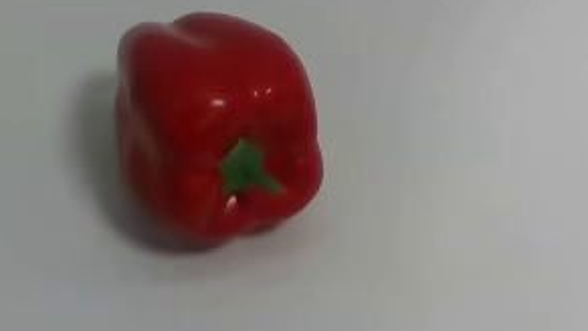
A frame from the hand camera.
[request] Check whether the width of the pepper is under 10 cm.
[reply] yes
[request] Camera distance of the pepper in centimeters? No need to be exact.
[reply] 41 cm
